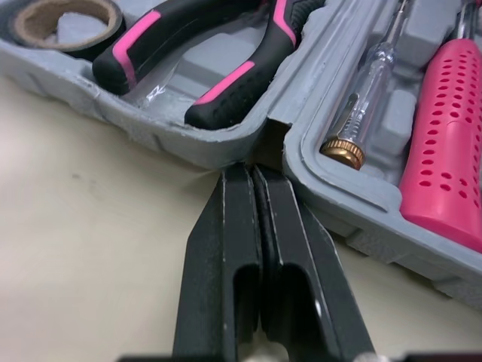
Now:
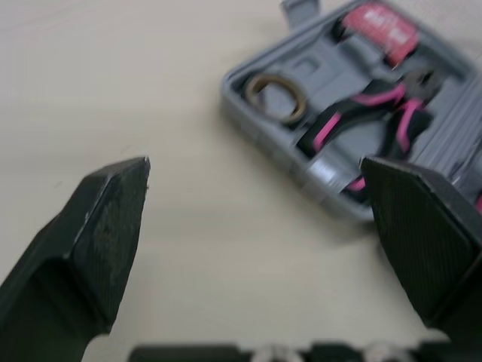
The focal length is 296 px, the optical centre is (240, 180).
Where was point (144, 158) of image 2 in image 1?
out of view
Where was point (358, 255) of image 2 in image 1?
hidden
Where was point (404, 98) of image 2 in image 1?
out of view
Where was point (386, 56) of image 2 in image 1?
out of view
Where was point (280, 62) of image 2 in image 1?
out of view
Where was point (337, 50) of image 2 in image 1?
out of view
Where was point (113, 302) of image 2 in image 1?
on the gripper
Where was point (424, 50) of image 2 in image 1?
out of view
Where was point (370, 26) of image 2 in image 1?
out of view
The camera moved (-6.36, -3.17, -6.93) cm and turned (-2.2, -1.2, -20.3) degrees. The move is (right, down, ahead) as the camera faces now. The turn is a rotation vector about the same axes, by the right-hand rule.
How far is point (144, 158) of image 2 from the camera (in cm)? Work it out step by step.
Match in image 1: out of view, so can't triangulate
Depth by eye ≈ 9.4 cm
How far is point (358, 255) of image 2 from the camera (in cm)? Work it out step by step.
Match in image 1: hidden, so can't triangulate
Depth by eye ≈ 15.6 cm
